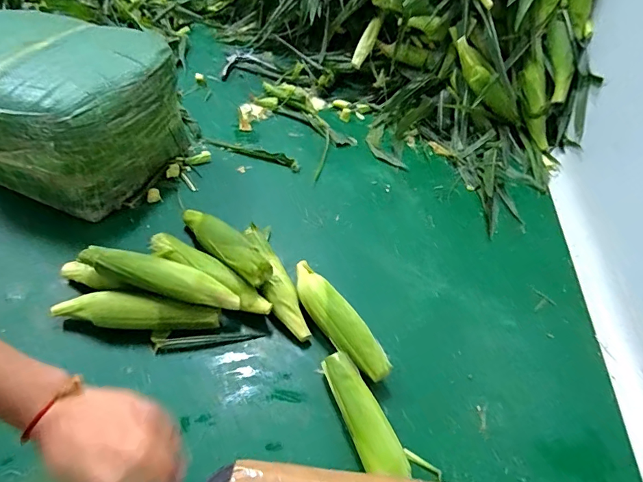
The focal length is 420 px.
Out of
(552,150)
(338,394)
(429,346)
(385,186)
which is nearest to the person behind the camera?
(338,394)

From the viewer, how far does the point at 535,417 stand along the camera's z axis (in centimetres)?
65.1

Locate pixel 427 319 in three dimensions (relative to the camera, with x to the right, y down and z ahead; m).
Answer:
(0.187, 0.138, 0.746)

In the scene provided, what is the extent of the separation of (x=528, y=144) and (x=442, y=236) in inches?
16.98

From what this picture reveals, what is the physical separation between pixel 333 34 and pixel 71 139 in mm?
858

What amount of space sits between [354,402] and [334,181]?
0.520 m

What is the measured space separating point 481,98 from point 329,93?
41.0 centimetres

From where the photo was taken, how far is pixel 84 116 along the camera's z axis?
68.9 centimetres

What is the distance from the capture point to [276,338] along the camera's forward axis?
693 mm

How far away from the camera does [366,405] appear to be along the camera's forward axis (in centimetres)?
57.6

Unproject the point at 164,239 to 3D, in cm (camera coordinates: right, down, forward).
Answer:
(-27.9, -0.2, 74.1)

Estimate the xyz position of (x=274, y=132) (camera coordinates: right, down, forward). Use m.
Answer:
(-0.121, -0.277, 1.073)

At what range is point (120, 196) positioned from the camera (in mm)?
830

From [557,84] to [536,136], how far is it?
13.1 centimetres

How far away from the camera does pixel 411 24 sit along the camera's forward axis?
1.149 meters

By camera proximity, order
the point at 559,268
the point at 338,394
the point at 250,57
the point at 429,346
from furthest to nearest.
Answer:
the point at 250,57
the point at 559,268
the point at 429,346
the point at 338,394

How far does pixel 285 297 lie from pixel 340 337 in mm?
111

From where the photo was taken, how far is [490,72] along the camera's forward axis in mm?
1062

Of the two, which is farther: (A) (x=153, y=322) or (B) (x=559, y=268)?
(B) (x=559, y=268)

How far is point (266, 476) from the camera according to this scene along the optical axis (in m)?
0.307

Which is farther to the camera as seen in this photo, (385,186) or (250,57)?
(250,57)

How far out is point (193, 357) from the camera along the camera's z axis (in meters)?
0.655

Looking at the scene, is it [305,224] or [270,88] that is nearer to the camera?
[305,224]
